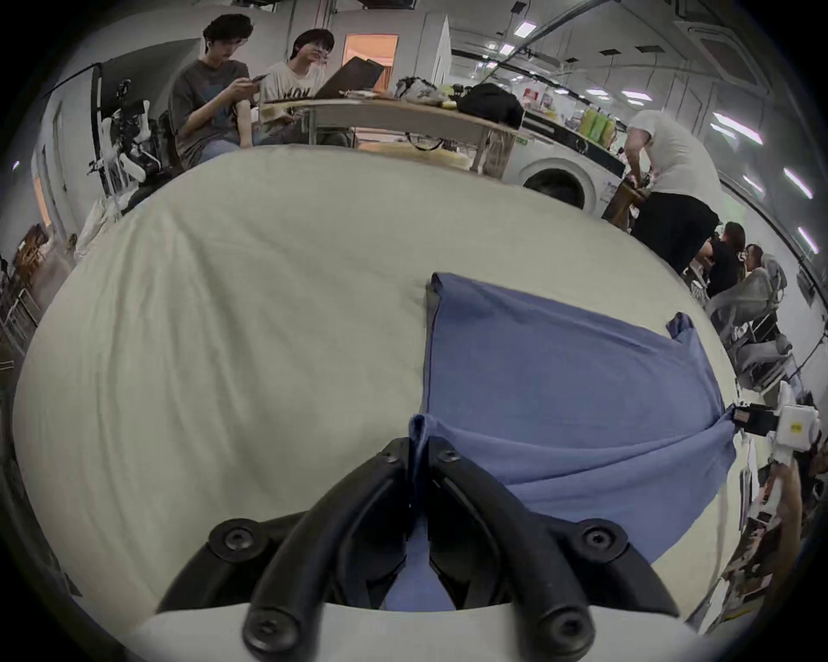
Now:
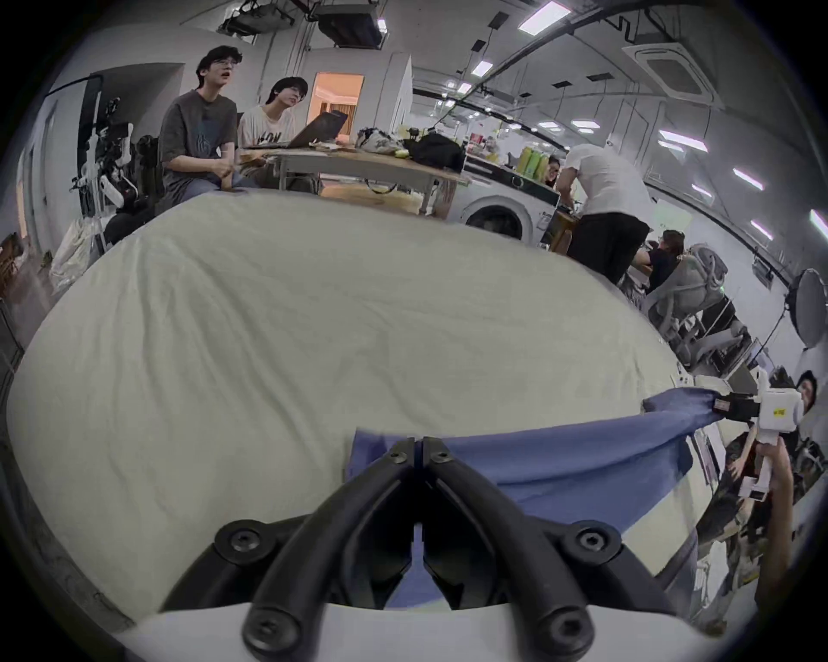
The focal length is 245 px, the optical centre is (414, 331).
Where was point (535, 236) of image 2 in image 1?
[598, 209]
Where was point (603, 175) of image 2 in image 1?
[674, 149]
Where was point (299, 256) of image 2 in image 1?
[318, 219]
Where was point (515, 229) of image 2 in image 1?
[577, 198]
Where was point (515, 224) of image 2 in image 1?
[576, 192]
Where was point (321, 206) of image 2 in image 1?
[355, 160]
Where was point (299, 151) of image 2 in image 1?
[328, 100]
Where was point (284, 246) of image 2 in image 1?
[300, 206]
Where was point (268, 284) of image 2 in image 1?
[269, 263]
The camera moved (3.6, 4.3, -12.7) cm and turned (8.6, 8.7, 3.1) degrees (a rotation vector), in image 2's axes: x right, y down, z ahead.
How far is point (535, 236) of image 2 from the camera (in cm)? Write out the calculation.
In image 1: (598, 209)
Lens distortion: too large to triangulate
Estimated depth ≈ 125.3 cm
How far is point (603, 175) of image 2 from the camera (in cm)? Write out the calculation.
In image 1: (674, 149)
Lens distortion: too large to triangulate
Estimated depth ≈ 86.4 cm
